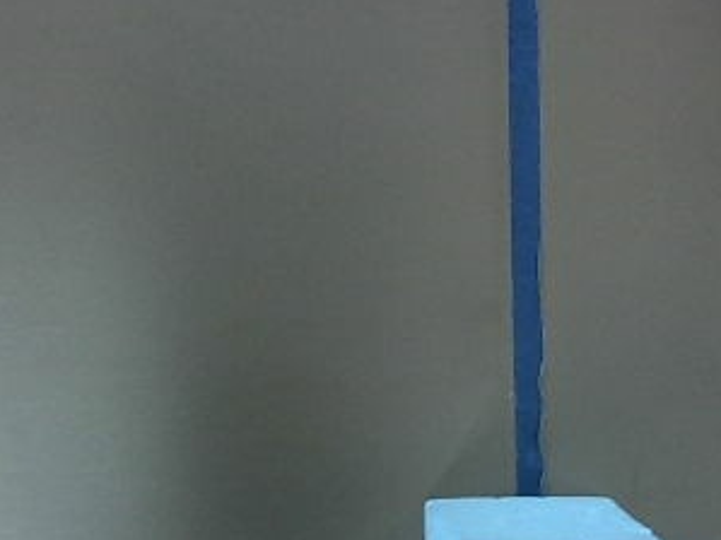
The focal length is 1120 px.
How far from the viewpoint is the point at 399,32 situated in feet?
1.149

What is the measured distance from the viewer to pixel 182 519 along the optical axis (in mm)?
352

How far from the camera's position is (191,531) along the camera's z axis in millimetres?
353

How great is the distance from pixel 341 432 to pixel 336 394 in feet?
0.041

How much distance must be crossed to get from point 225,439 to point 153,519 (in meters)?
0.034

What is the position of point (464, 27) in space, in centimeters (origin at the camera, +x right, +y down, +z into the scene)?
(3.2, -7.5, 35.1)

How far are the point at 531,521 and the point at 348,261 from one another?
98 mm

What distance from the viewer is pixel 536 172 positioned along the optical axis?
0.355 meters

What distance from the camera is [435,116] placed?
0.352m

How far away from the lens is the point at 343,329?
35.3 centimetres

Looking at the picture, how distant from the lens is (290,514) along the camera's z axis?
1.163ft

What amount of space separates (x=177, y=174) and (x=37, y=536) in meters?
0.122

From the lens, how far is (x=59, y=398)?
1.143 feet

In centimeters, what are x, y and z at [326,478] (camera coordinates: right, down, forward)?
(-1.1, 6.7, 35.5)

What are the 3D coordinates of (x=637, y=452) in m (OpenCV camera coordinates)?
(0.091, 0.060, 0.361)

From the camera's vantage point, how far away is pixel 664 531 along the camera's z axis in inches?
14.28

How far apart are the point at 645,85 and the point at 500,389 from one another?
0.349 feet

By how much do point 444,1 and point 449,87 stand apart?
0.086 ft
